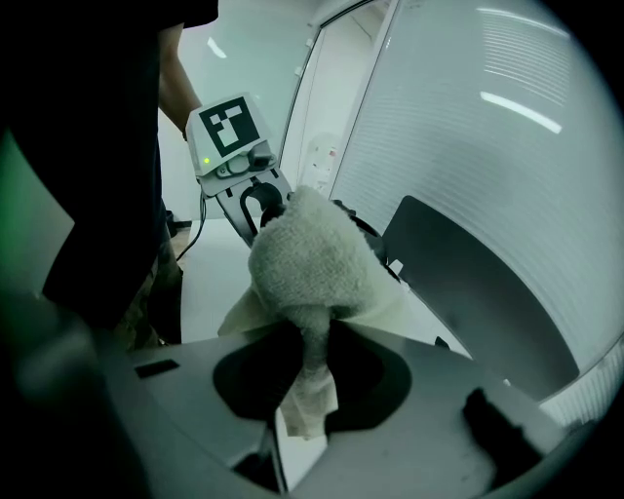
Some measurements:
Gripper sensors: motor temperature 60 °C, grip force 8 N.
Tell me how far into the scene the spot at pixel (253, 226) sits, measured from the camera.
18.9 centimetres
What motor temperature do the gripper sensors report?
The motor temperature is 60 °C.
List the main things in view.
Pale cloth, grippers, square marker, person in dark clothes, white table, dark panel, blinds
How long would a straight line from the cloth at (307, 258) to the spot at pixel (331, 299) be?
2.8 centimetres
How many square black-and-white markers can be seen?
Just one
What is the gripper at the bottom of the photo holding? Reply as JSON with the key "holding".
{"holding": "a pale cloth"}
